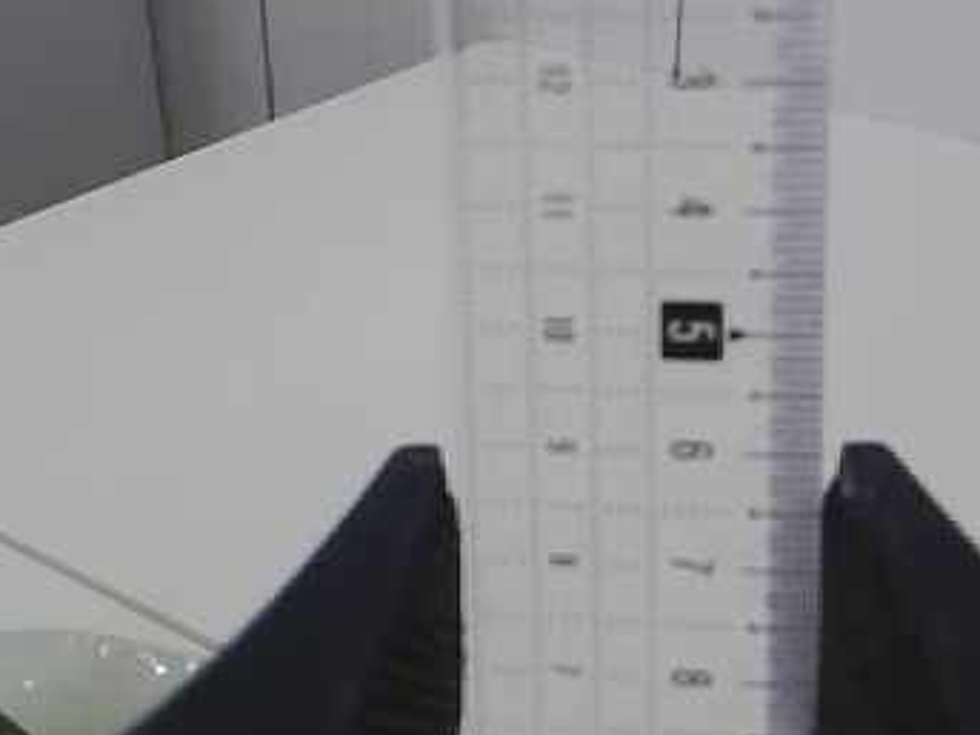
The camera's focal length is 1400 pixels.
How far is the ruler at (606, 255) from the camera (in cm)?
11.4
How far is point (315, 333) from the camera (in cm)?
65.8
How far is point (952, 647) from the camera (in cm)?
8.5
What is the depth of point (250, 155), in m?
0.867
